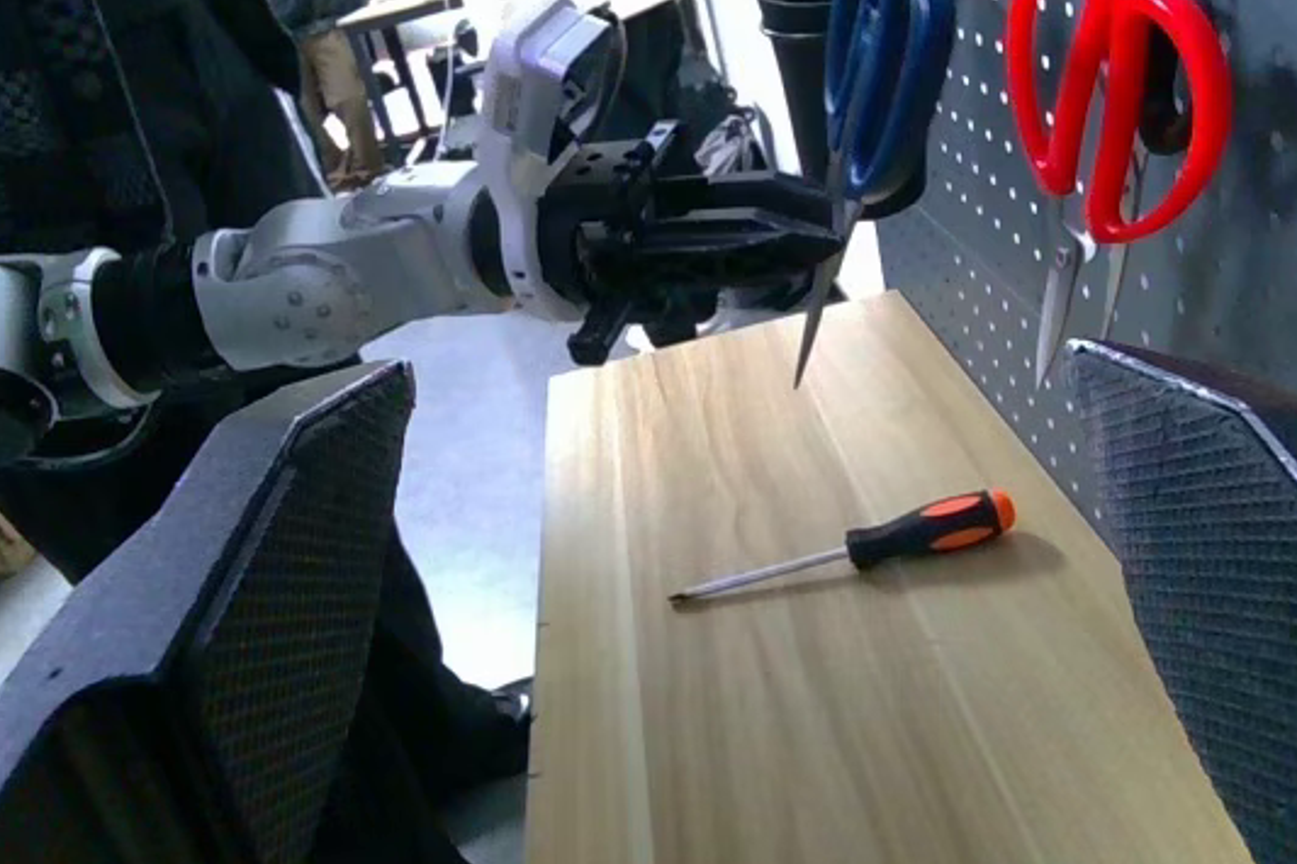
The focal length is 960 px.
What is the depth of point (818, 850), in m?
0.357
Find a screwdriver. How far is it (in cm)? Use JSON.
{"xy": [962, 522], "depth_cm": 47.7}
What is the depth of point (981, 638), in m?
0.427
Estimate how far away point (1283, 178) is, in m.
0.274
